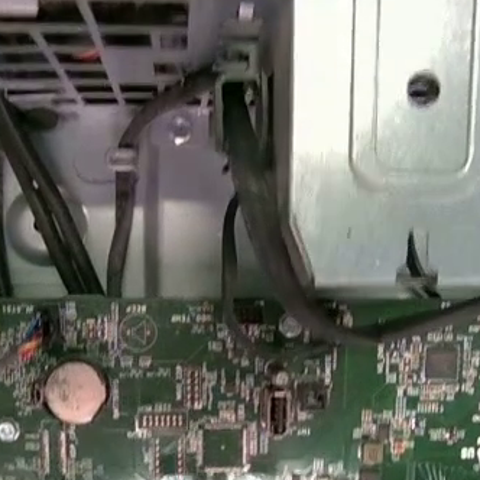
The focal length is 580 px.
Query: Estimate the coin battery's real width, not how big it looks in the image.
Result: approximately 0.020 m
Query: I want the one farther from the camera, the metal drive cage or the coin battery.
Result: the coin battery
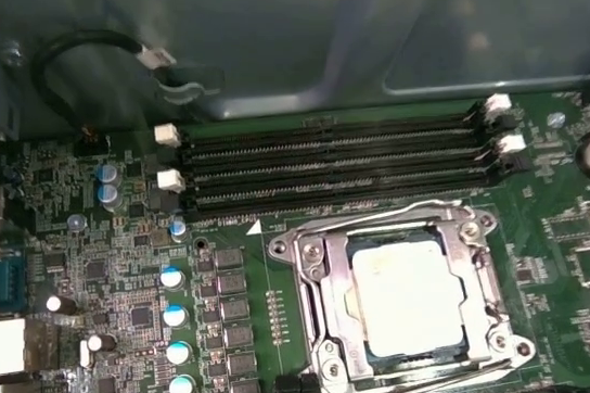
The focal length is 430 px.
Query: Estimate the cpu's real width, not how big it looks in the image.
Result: approximately 0.049 m
